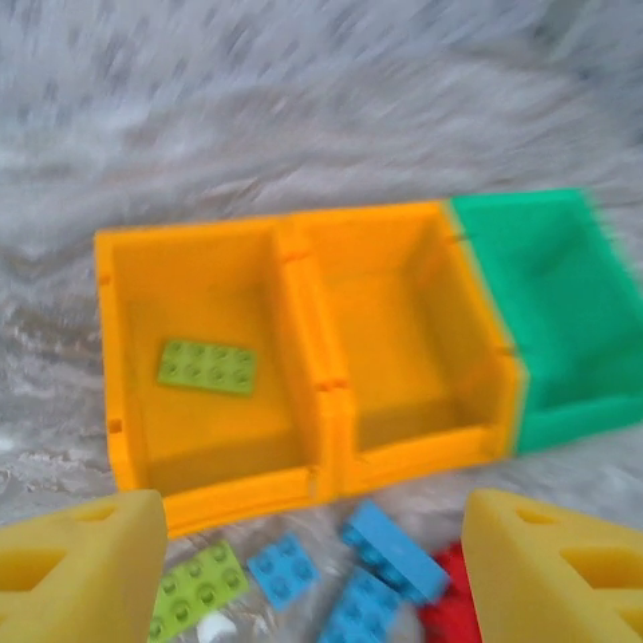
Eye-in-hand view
(1) Tool tip moves 30 cm along its heading. Still short of the green bin located at (x=568, y=422) afterwards?
A: Yes B: No
Solution: B
(2) Operator check: the green bin located at (x=568, y=422) left or right of TCP?
A: right B: left
Solution: A
